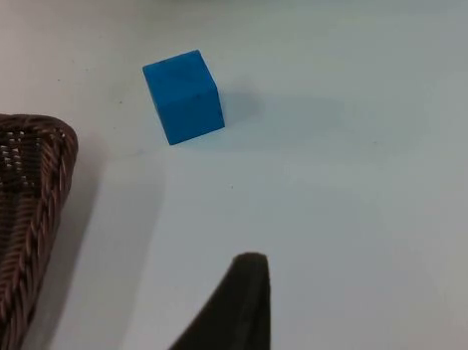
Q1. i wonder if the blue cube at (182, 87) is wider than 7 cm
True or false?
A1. False

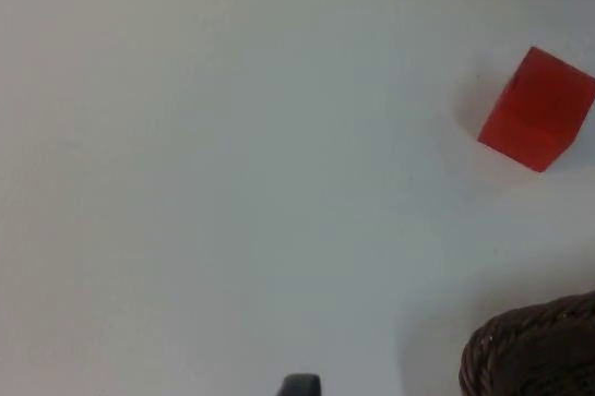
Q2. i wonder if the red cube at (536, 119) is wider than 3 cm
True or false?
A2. True

